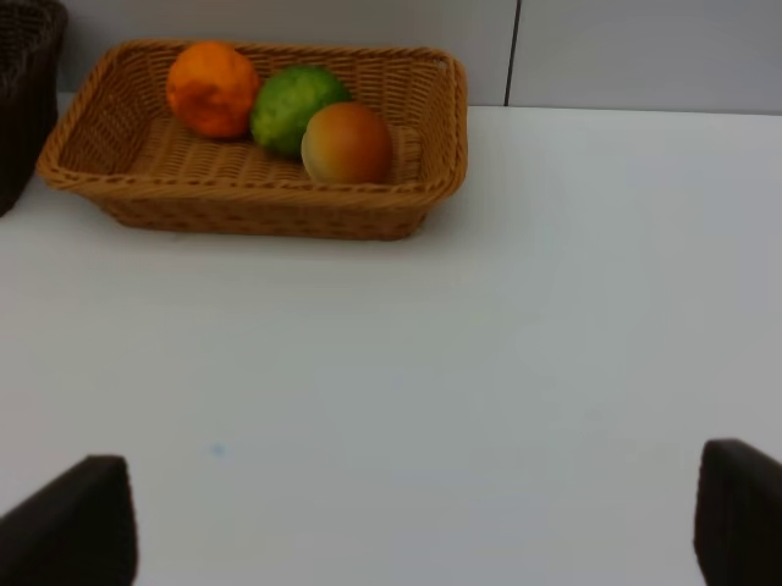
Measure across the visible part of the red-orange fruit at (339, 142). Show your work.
True size ~ 6.7 cm
Endpoints: (302, 142), (391, 142)
Size in pixels = 391 - 302 = 89 px
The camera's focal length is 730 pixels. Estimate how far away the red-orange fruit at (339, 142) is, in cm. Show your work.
Depth = focal length * true size / size in pixels = 730 * 6.7 / 89 = 55.0 cm
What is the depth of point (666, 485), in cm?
41.8
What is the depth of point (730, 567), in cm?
10.8
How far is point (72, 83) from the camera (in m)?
0.689
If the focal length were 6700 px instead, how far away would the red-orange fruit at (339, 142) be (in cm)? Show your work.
Depth = focal length * true size / size in pixels = 6700 * 6.7 / 89 = 504.4 cm
